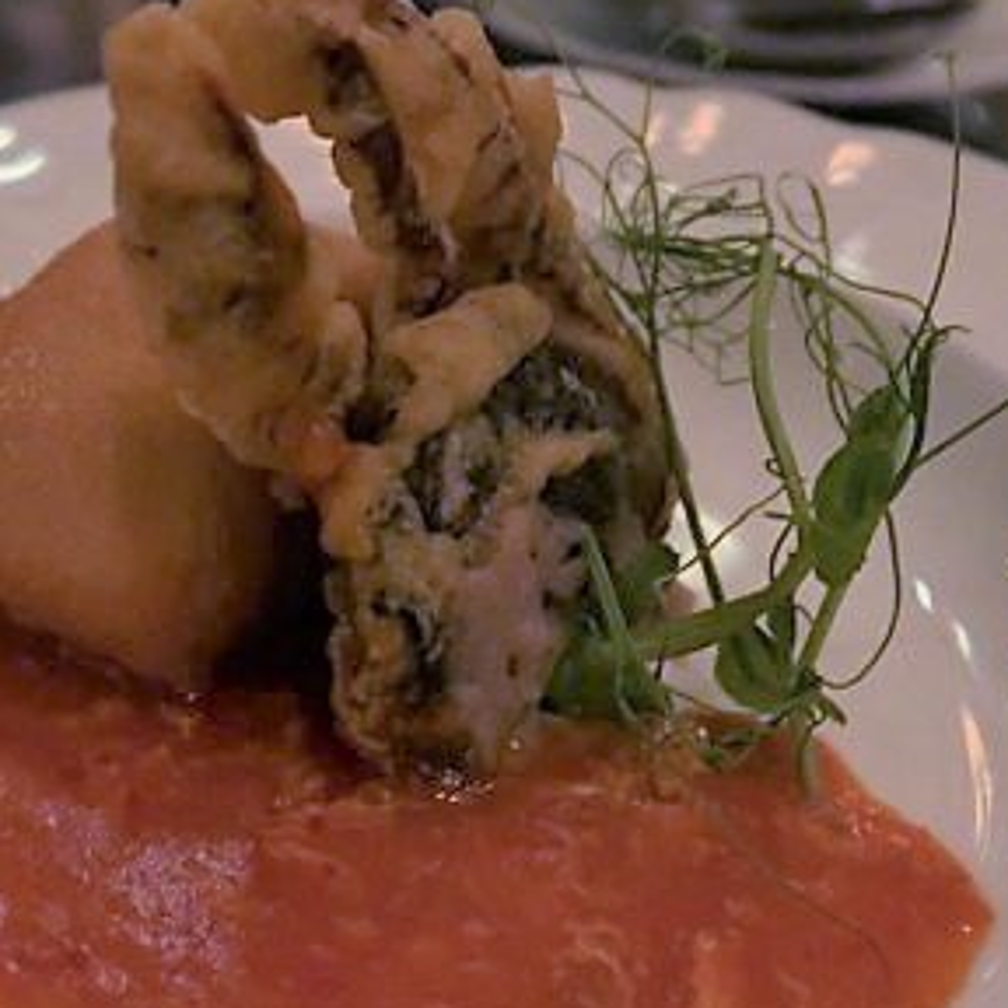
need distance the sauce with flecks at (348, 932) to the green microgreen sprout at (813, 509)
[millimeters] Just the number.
61
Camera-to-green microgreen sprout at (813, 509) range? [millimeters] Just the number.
289
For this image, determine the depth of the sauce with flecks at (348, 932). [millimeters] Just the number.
280
